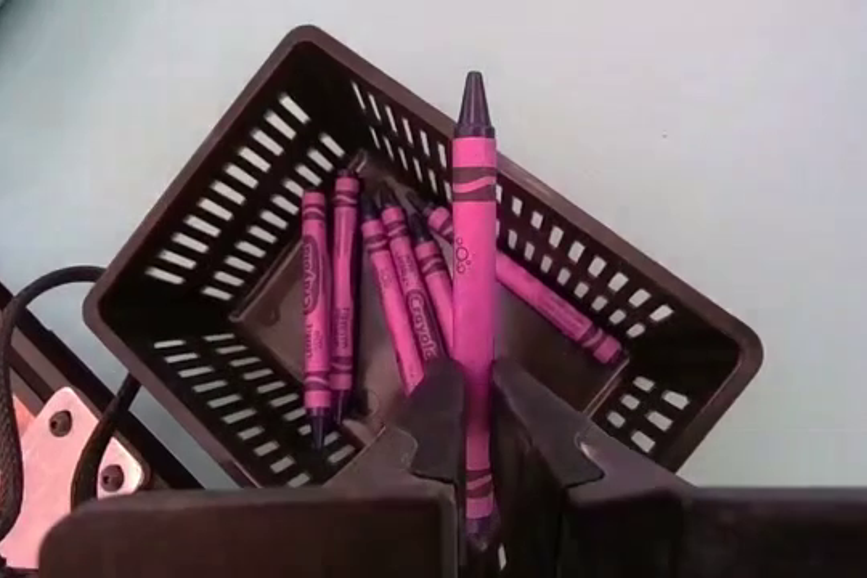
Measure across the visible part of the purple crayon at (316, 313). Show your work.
Physical size ≈ 8.2 cm
Edge pixels: (316, 191), (316, 445)
Size in the image = 445 − 191 = 254 px
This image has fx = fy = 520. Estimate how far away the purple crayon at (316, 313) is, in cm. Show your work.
Depth = focal length × physical size ÷ size in the image = 520 × 8.2 ÷ 254 = 16.8 cm
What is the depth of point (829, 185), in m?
0.153
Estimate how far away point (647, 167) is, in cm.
16.2
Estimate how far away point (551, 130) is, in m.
0.168
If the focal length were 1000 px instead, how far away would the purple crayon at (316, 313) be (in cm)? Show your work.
Depth = focal length × physical size ÷ size in the image = 1000 × 8.2 ÷ 254 = 32.3 cm
